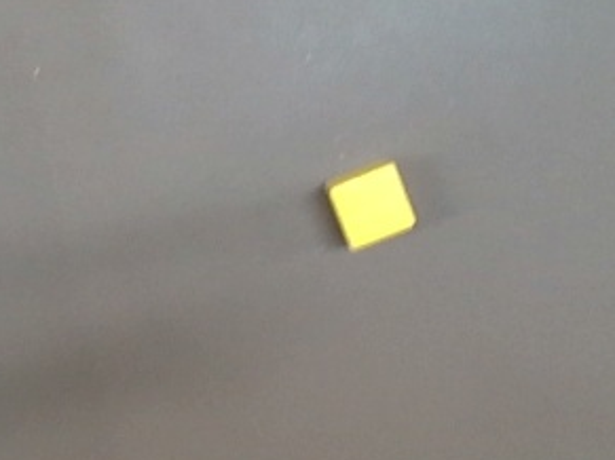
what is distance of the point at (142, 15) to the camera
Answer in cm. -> 64.1 cm
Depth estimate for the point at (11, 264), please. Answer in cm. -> 66.6 cm
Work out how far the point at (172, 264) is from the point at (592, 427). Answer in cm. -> 37.6 cm
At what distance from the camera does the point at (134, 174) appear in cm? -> 66.0 cm
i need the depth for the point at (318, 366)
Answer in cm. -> 69.2 cm
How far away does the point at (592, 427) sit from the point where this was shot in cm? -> 71.1 cm
